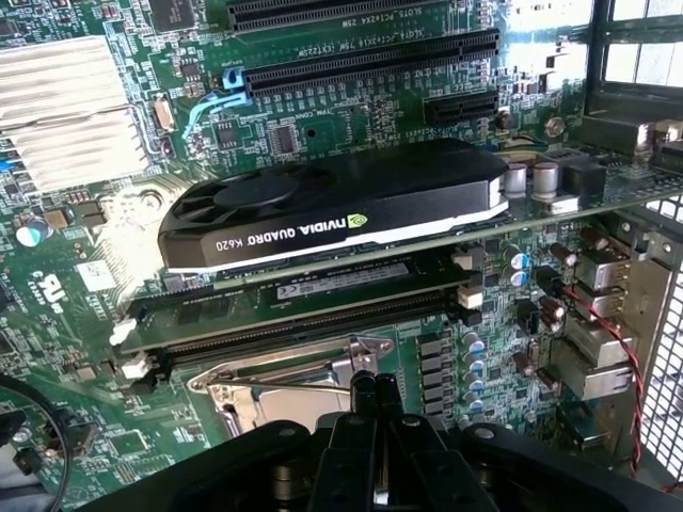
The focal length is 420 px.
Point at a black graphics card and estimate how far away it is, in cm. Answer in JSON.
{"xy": [401, 192], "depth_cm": 10.1}
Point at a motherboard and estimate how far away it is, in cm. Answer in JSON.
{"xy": [136, 101], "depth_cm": 14.5}
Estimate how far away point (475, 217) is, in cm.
10.5
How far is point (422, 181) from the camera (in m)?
0.10
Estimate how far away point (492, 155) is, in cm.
11.5
